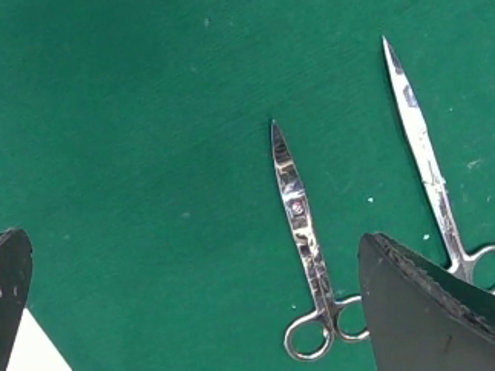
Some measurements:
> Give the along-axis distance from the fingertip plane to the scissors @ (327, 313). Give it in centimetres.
6.1 cm
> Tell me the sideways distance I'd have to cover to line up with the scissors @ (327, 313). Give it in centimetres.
6.1 cm right
